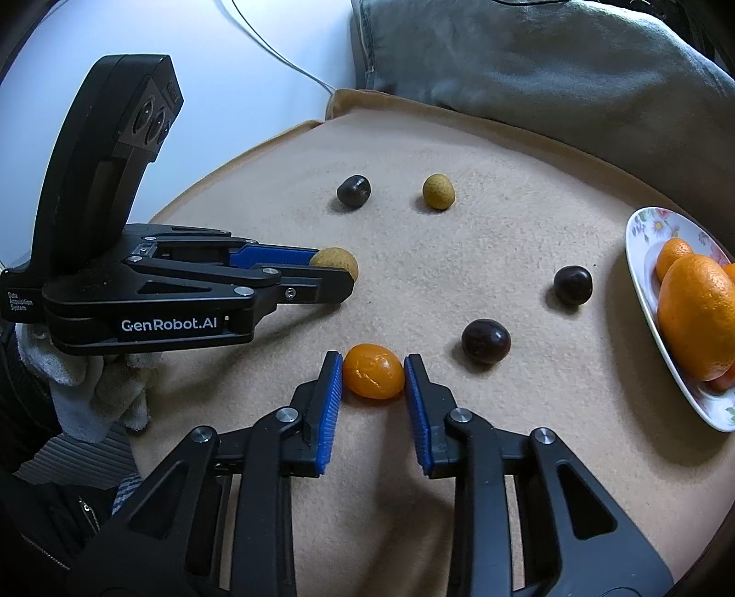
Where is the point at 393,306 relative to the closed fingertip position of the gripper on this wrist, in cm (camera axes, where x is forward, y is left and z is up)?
(2.6, -1.2, 2.7)

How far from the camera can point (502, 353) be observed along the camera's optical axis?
11.6 centimetres

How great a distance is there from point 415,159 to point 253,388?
238mm

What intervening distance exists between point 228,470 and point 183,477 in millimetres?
14

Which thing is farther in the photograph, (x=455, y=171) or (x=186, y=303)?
(x=455, y=171)

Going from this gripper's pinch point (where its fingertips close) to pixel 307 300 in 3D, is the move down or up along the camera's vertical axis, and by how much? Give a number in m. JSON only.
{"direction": "up", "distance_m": 0.032}

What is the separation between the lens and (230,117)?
0.930 ft

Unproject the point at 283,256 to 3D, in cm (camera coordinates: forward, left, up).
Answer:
(15.9, 5.0, 2.0)

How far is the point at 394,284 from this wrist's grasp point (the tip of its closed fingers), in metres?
0.055

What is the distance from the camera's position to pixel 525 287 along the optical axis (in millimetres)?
147

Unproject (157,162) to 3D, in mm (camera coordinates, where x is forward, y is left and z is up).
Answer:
(247, 257, 155)

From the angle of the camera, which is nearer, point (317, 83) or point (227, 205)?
point (227, 205)

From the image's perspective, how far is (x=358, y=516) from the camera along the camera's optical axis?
0.298 feet

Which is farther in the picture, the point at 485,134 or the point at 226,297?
the point at 485,134

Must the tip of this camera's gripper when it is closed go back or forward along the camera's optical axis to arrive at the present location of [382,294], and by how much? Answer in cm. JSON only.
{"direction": "forward", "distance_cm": 3.3}

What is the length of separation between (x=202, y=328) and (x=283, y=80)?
0.374 meters

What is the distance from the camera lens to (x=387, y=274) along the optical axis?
0.171 m

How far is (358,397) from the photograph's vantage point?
4.96 inches

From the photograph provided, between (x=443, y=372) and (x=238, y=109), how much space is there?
0.374 meters

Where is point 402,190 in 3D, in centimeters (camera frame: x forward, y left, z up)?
(22.5, -2.8, 8.3)

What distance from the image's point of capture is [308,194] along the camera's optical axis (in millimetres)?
244

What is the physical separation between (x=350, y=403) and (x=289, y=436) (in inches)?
2.20

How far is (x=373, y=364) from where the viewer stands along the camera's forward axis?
4.45 inches

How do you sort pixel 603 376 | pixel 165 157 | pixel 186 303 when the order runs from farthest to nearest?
pixel 165 157 > pixel 603 376 > pixel 186 303

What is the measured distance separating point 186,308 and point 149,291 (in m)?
0.019

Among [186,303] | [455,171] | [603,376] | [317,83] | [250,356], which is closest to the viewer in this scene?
[186,303]

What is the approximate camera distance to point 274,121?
0.328m
